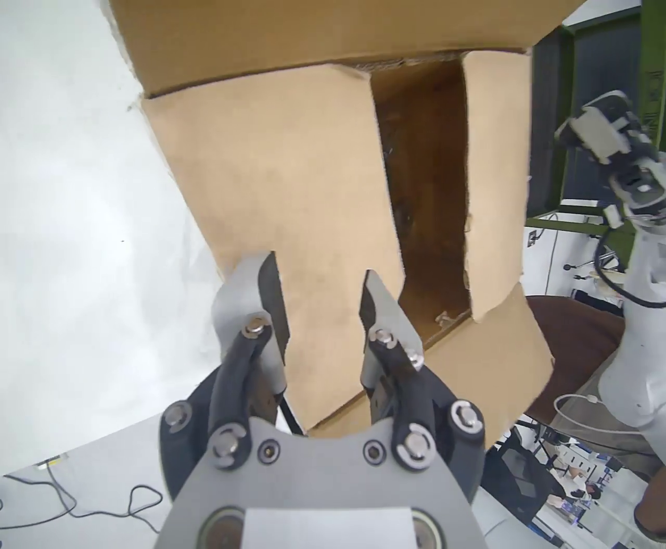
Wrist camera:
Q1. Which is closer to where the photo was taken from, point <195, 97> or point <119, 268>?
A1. point <195, 97>

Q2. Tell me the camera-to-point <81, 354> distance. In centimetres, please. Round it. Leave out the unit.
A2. 24

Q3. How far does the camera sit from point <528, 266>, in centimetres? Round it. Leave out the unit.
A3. 195

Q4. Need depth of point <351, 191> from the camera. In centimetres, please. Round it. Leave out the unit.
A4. 15

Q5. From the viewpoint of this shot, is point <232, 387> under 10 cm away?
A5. Yes.

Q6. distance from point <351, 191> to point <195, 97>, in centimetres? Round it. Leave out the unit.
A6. 9

